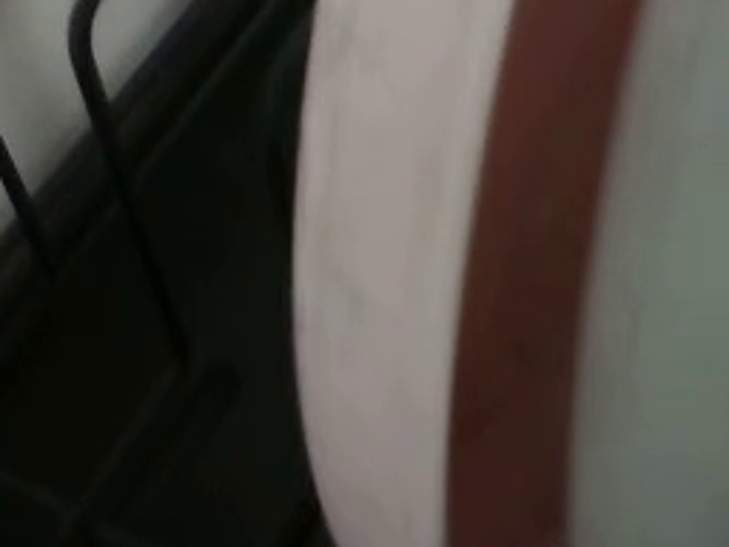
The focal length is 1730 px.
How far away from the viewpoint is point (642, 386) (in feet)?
0.412

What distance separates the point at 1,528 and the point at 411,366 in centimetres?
16.4

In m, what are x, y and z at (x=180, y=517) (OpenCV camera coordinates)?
(-0.030, 0.040, 0.285)

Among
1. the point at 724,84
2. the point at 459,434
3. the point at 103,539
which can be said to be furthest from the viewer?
the point at 103,539

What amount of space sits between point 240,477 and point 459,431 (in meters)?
0.147

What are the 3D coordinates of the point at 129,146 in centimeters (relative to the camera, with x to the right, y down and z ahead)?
(-4.1, -2.2, 30.7)

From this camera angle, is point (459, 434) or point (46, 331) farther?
point (46, 331)

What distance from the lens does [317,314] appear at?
0.471 ft

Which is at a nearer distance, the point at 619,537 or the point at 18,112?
the point at 619,537

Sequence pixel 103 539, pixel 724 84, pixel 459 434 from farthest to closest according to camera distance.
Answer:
1. pixel 103 539
2. pixel 459 434
3. pixel 724 84

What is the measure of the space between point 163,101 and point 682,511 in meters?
0.198

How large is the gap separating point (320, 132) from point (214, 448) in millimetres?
158

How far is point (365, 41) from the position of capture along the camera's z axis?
0.422 ft

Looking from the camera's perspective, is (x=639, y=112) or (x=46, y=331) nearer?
(x=639, y=112)

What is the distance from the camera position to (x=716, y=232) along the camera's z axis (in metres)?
0.115

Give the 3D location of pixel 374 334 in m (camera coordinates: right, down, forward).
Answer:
(0.001, 0.005, 0.138)

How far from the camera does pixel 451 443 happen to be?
139mm

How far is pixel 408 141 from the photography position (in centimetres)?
12.7

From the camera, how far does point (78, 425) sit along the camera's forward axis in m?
0.289

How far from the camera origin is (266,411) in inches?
11.31

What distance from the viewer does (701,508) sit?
0.408 ft

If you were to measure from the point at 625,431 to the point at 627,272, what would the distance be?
0.043ft
